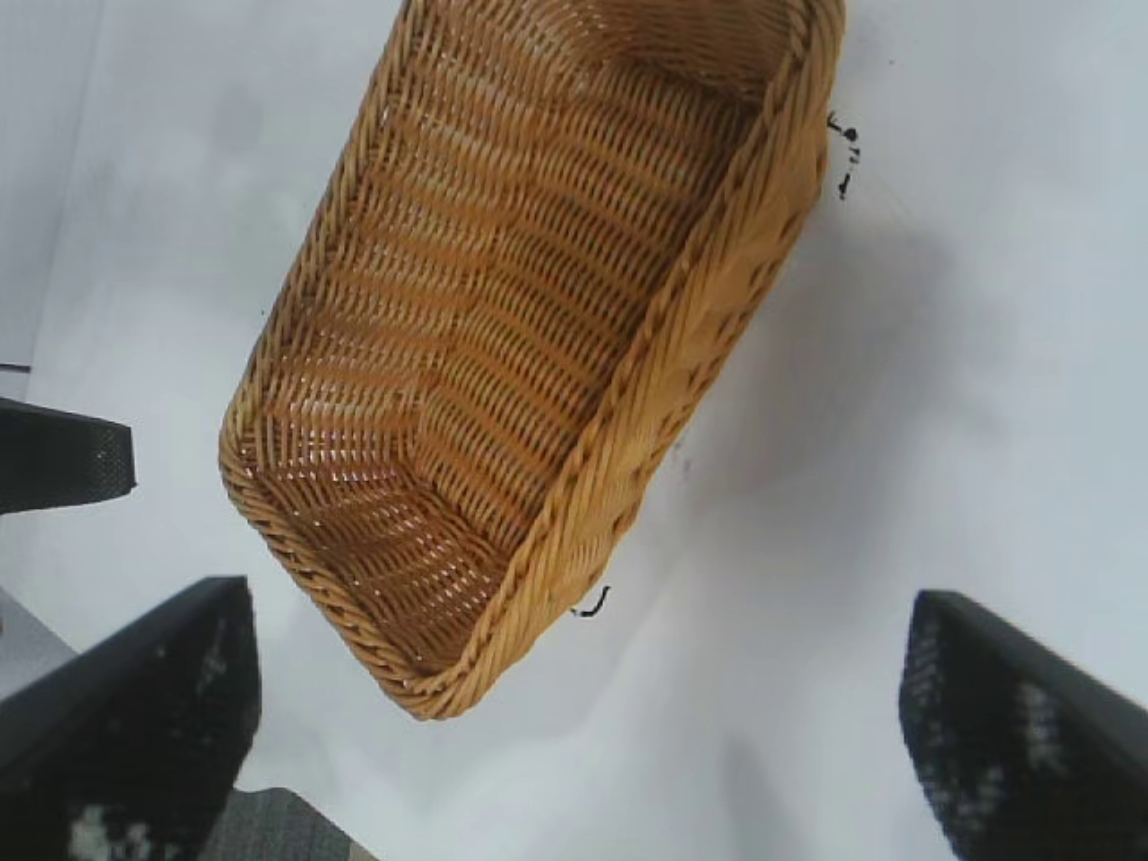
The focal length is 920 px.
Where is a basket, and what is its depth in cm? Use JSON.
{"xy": [571, 192], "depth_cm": 40.5}
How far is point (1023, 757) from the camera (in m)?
0.094
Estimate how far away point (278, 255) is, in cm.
52.5
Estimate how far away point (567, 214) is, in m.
0.404
